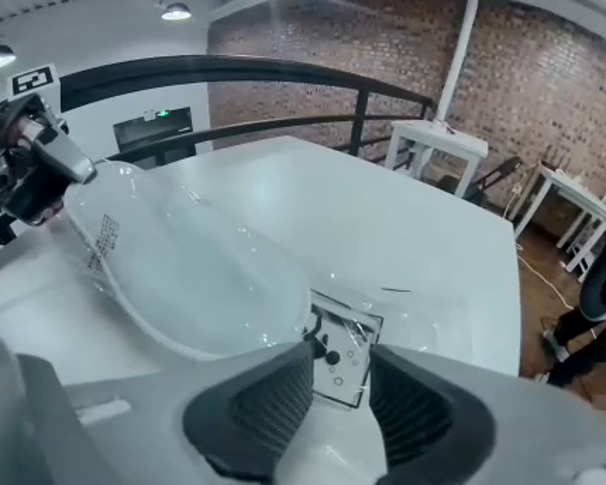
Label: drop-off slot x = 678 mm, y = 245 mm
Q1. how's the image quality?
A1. A bit soft and hazy, with wide-angle distortion.

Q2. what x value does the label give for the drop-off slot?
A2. The drop-off slot's x is 678 mm.

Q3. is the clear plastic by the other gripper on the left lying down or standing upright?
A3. It's lying down on the white table.

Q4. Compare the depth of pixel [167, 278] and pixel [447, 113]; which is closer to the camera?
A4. pixel [167, 278]

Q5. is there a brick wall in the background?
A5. Yes, there's a brick wall behind the table.

